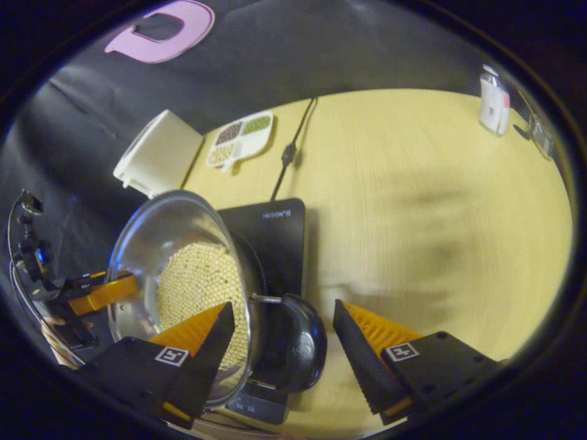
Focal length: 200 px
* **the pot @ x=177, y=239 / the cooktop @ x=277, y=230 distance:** 6 in
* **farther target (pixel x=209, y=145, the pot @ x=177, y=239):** pixel x=209, y=145
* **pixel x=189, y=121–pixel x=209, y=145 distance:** 5 in
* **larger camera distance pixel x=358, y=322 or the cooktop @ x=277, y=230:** the cooktop @ x=277, y=230
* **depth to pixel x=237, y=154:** 14 in
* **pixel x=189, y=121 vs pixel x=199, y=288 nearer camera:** pixel x=199, y=288
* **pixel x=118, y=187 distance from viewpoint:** 25 in
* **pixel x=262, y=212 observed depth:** 9 in
